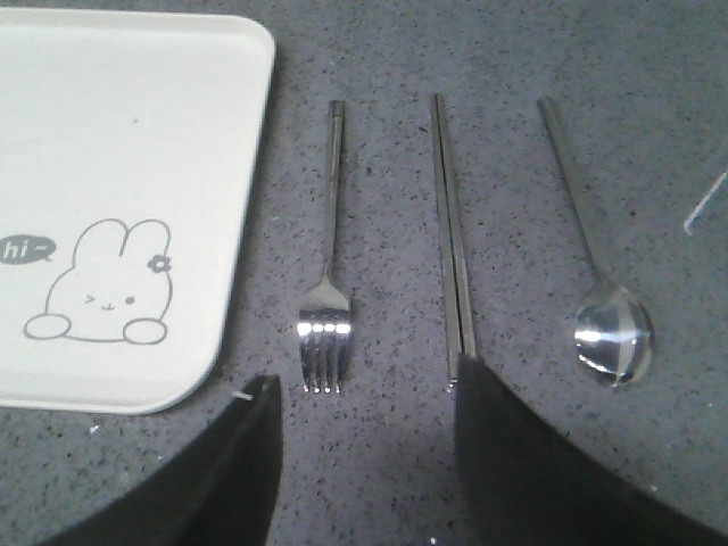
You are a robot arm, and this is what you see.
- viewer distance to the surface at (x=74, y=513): 228 millimetres.
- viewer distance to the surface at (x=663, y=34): 381 millimetres.
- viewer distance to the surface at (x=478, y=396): 99 millimetres.
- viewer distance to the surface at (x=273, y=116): 342 millimetres.
